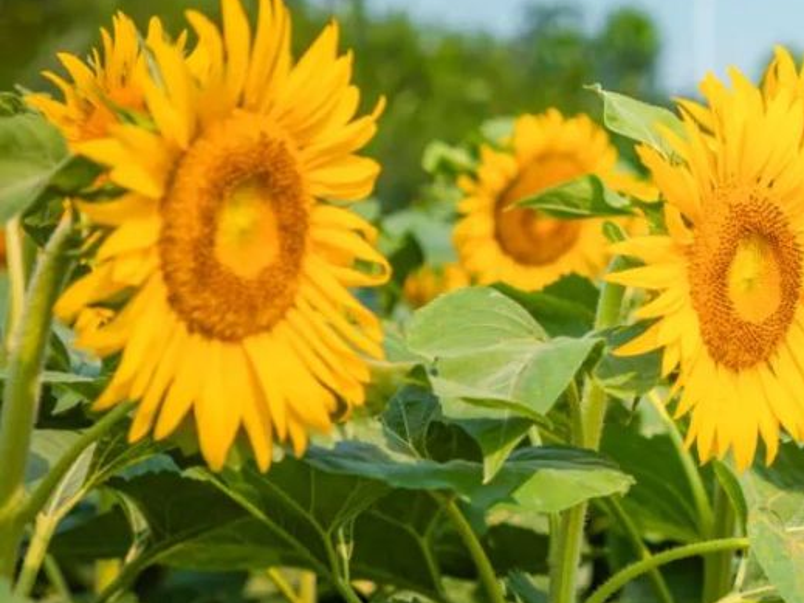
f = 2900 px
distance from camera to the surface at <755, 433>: 1.34 m
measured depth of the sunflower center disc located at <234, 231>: 1.15 m
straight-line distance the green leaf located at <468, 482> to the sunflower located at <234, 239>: 0.16 m
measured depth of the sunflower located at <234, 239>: 1.15 m
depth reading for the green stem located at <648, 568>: 1.37 m
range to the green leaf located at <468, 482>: 1.24 m
